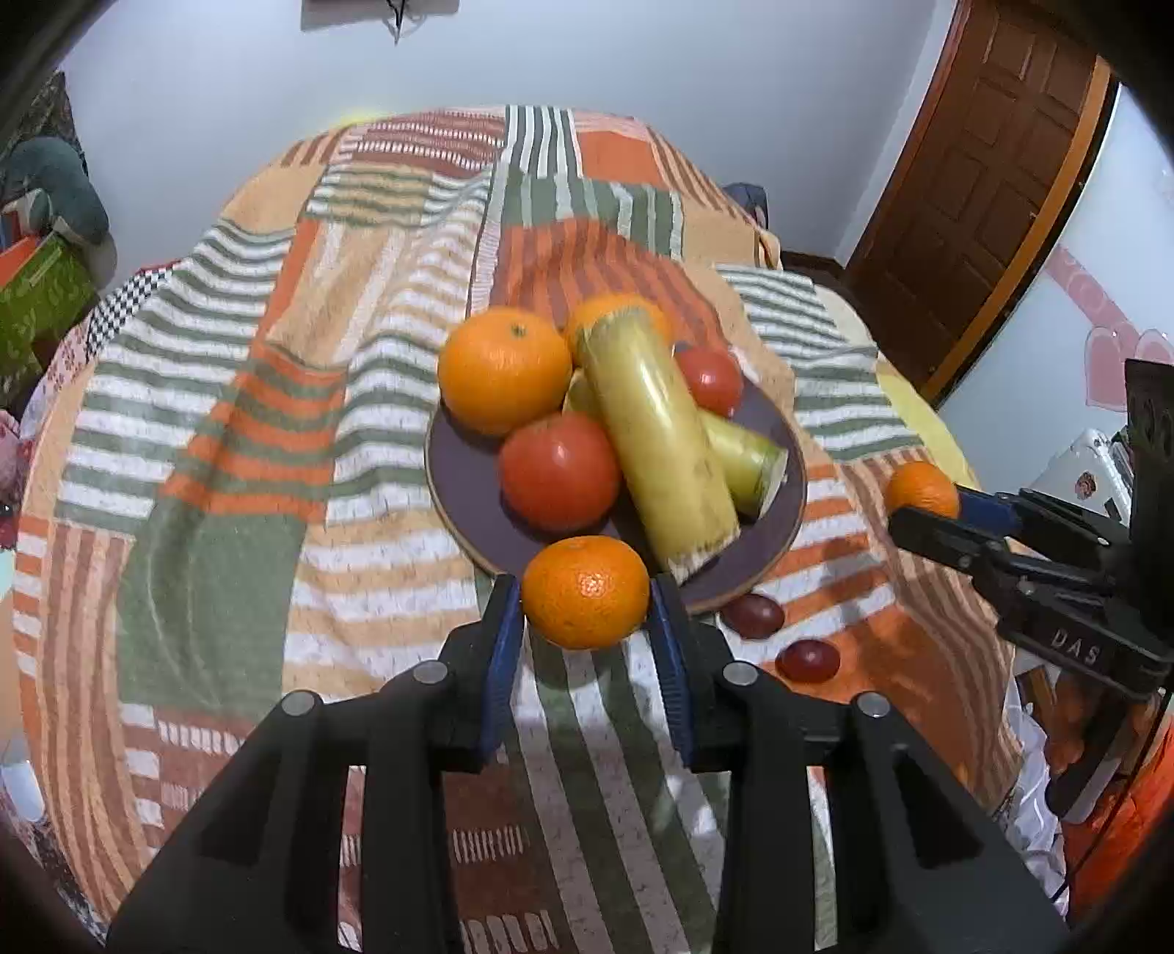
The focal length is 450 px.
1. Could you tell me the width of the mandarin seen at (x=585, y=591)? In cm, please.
The mandarin seen at (x=585, y=591): about 3.2 centimetres.
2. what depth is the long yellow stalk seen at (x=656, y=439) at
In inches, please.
6.6 inches or so.
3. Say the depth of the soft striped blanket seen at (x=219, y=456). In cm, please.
Depth: 17.3 centimetres.
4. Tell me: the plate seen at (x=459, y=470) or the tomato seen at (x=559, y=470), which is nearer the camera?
The closer one is the tomato.
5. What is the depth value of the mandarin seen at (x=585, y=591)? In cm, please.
Somewhere near 10.6 centimetres.
